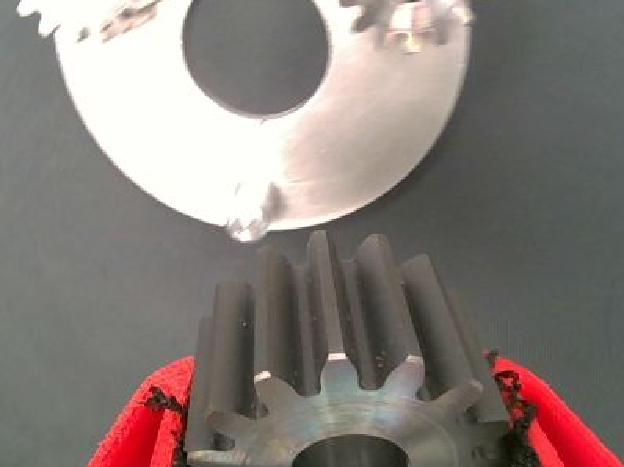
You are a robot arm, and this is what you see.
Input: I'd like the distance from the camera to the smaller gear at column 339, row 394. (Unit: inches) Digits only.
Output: 2.9
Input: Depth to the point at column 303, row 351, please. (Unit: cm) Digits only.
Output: 7.7
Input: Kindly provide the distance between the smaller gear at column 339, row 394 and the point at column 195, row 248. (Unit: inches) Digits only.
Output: 6.9
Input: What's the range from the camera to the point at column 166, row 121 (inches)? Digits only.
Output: 8.2
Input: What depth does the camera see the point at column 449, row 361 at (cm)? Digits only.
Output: 7.6
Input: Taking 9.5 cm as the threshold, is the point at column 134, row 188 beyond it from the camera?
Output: yes
